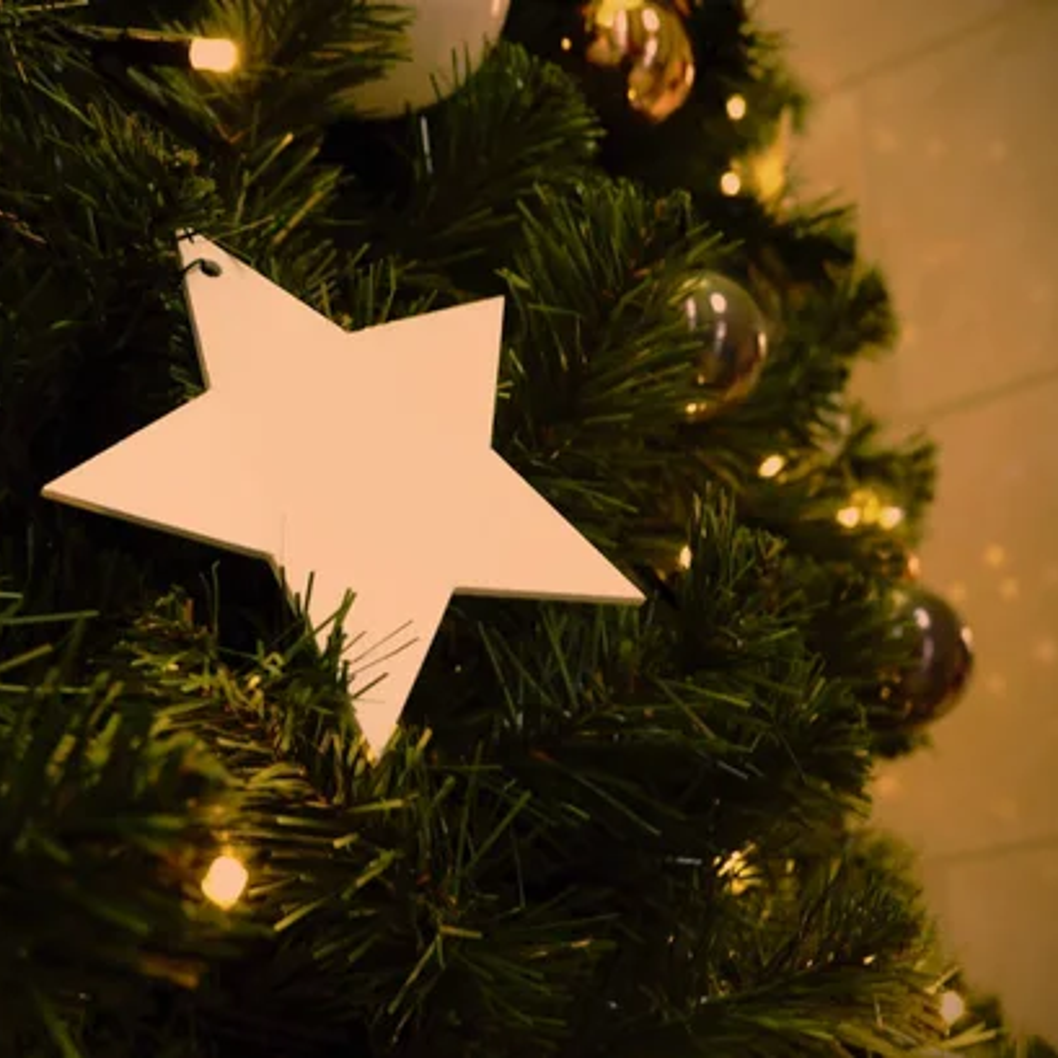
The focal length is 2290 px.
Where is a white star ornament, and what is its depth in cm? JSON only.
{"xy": [345, 472], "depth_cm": 55.2}
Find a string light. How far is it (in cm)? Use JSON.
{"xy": [164, 50], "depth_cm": 59.5}
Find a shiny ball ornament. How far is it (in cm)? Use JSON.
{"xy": [929, 660], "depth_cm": 81.0}
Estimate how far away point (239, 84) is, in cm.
58.7
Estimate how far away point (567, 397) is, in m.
0.58
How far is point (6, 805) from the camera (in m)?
0.41
